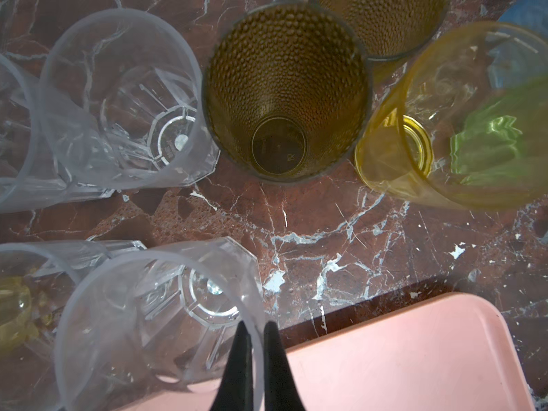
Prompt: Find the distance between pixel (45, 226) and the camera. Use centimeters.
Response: around 19.8cm

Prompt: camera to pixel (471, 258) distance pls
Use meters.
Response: around 0.205m

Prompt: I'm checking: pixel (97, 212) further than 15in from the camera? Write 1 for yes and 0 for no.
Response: 0

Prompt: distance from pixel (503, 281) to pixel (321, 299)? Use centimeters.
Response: around 15.4cm

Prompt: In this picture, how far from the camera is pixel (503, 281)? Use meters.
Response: around 0.205m

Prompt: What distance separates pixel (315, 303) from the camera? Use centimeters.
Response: around 20.2cm

